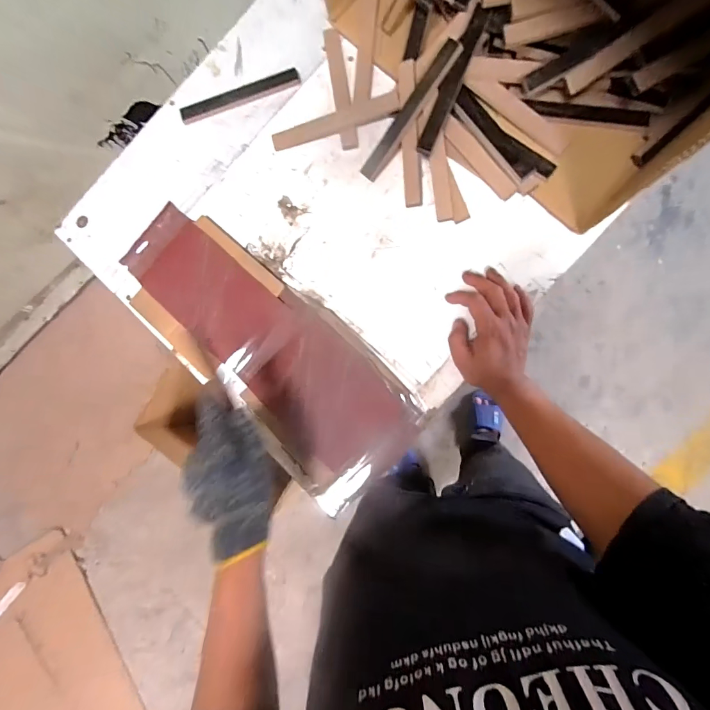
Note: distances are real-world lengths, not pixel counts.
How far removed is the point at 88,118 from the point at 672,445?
1.982 m

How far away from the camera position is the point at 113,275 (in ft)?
1.798

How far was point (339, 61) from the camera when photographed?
20.59 inches

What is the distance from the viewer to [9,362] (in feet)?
4.662

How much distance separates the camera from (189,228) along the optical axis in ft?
1.751

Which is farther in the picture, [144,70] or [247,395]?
[144,70]

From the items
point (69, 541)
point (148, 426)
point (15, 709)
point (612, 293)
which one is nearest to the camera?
point (148, 426)

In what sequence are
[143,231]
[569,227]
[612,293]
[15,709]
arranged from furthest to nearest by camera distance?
[15,709], [612,293], [143,231], [569,227]

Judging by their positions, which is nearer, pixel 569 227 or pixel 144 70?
pixel 569 227

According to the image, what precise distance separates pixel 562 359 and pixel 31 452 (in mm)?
1940

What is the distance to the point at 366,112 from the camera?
0.510 meters

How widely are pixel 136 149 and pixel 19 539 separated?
1.611 meters

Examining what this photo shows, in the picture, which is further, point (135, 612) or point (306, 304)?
point (135, 612)

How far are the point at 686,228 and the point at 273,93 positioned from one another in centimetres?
135.4

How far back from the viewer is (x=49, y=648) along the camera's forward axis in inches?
55.01

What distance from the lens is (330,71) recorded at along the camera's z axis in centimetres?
52.3

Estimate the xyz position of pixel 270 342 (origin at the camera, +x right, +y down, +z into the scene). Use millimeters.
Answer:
(-111, -16, 498)

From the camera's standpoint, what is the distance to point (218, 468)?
34.8cm

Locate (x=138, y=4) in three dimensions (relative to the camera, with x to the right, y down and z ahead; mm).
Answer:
(-553, -897, 967)

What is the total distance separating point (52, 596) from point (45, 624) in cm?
12.0

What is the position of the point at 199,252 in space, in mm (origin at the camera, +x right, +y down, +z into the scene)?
(-214, -141, 521)

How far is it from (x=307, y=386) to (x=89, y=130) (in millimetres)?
1153

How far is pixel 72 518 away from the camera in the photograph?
1395mm
